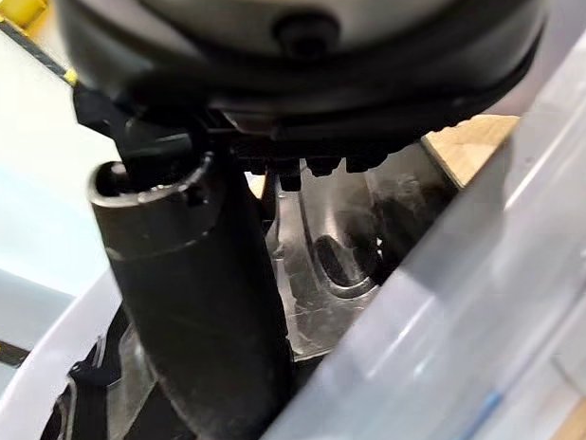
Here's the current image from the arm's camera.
**Can you see whether point (480,7) or point (311,151) is farther from the camera?**
point (311,151)

**How far is point (186,247) from me, looking through this camera, in mm? A rough figure will do. Leave out the unit.**
61

**Now determine: point (224,349) or point (491,23), which is farther from the camera?**
point (224,349)

**What's the range from the camera to point (223,23), in mm? A rough figure will do. Leave out the unit.**
46

**How far from the camera would you say point (518,197) is, in mm? A rough figure will do. Leave out the unit.**
90

